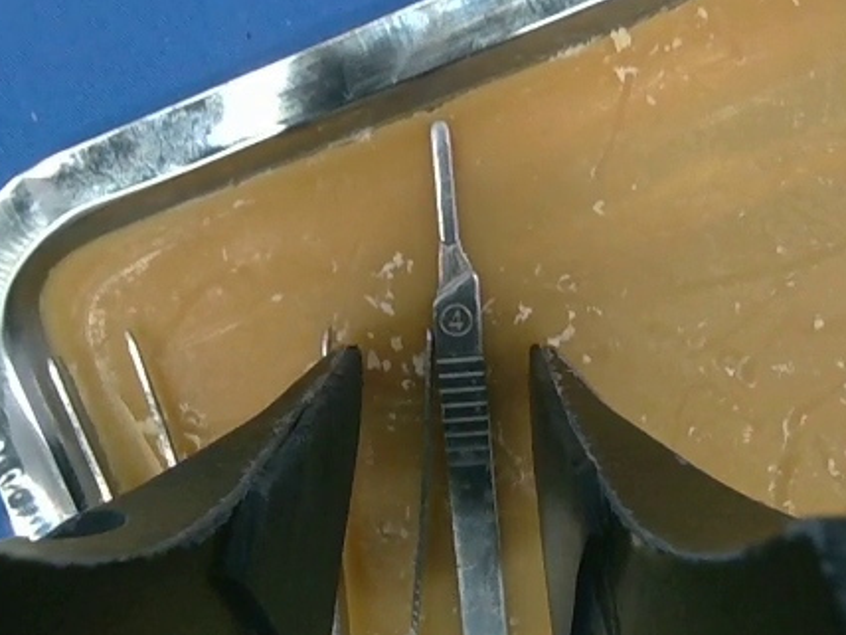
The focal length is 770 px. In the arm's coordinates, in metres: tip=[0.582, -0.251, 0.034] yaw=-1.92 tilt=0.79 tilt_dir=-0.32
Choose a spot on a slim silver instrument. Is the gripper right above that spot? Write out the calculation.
Slim silver instrument: at (461, 380)
Spot straight below the gripper: (448, 350)
Error right in the picture ≈ 0.002 m
Error up in the picture ≈ -0.007 m
Picture right, in the arm's axes = (cos(yaw), sin(yaw)) = (cos(-1.92), sin(-1.92)) = (-0.342, -0.940)
Picture up, in the arm's axes = (-sin(yaw), cos(yaw)) = (0.940, -0.342)
Move = error right · picture right + error up · picture up = 0.002 · (-0.342, -0.940) + (-0.007) · (0.940, -0.342) = (-0.007, 0.001) m
Target = tip + move = (0.582, -0.251) + (-0.007, 0.001) = (0.575, -0.250) m
Length of the move = √((-0.007)² + 0.001²) = 0.007 m
Lined up (within 0.02 m)? 0.007 < 0.02, so yes
